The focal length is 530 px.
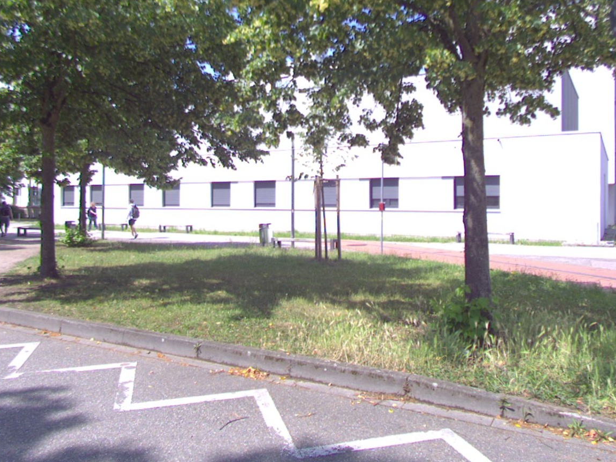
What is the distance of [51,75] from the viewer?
27.1 ft

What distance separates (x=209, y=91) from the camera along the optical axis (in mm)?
7914

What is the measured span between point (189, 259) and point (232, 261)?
5.05 feet

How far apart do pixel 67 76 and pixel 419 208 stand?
19224 millimetres

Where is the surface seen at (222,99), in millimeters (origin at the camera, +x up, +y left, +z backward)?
(1963, 1310, -8052)

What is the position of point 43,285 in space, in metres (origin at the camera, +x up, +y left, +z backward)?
(-0.84, 4.26, -8.59)

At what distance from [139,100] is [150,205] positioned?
82.1 ft

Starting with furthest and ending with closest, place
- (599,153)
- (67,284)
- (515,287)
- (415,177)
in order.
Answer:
1. (415,177)
2. (599,153)
3. (515,287)
4. (67,284)

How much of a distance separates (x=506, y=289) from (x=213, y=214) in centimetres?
2439

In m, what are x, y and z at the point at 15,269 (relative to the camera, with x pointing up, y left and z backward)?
(-0.82, 6.33, -11.54)

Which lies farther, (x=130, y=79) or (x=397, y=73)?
(x=130, y=79)

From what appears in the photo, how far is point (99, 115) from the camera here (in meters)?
10.3

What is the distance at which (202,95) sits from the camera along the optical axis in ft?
25.6

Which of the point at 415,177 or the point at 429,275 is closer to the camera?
the point at 429,275

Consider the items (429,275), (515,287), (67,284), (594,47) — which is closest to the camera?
(594,47)

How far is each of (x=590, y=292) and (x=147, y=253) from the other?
39.8ft

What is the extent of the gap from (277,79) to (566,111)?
12.5 feet

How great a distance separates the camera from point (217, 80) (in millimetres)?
7778

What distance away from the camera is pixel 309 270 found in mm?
11352

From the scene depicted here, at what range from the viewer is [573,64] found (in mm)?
5945

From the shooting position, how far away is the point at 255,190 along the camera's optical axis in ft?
99.4

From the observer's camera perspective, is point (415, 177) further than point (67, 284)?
Yes

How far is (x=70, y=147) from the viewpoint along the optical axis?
1088 centimetres
